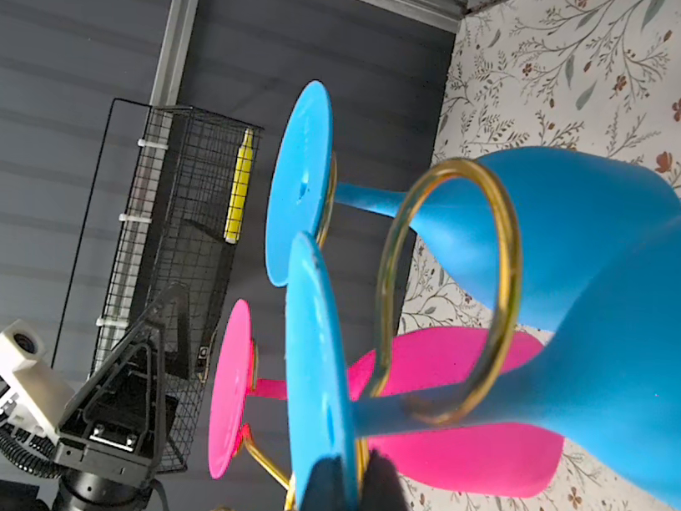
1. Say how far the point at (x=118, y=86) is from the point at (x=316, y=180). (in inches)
23.4 inches.
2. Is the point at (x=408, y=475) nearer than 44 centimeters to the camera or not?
Yes.
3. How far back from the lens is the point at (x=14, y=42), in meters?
0.660 meters.
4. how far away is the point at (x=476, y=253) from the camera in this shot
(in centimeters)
23.3 centimeters.
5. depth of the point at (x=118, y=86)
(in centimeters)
70.2 centimeters.
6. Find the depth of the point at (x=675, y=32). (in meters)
0.413 meters.
